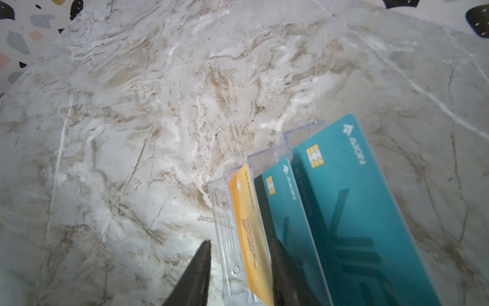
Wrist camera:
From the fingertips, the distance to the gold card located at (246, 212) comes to 4.3 centimetres.
